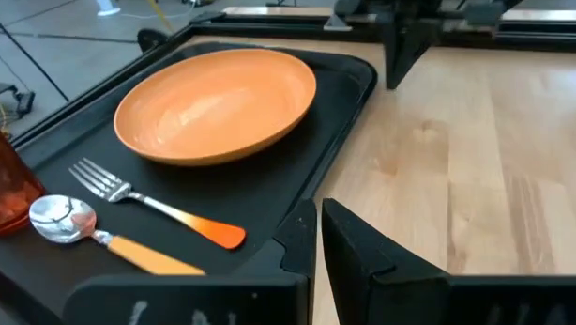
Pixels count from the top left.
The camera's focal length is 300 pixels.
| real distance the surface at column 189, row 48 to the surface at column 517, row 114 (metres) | 0.54 |
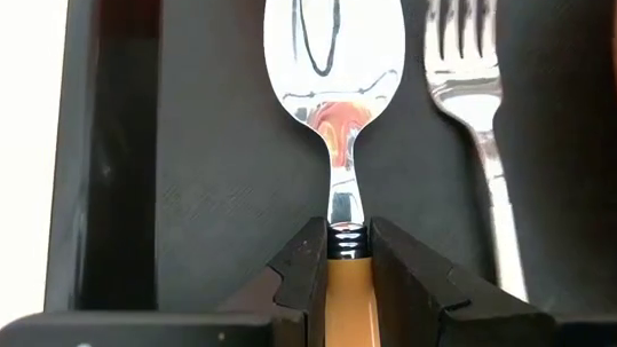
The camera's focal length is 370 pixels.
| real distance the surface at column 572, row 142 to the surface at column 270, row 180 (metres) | 0.11 |
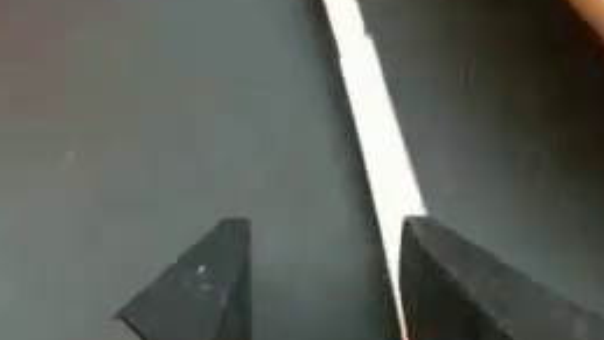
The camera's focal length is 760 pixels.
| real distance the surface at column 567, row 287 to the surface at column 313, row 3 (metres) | 0.07 |
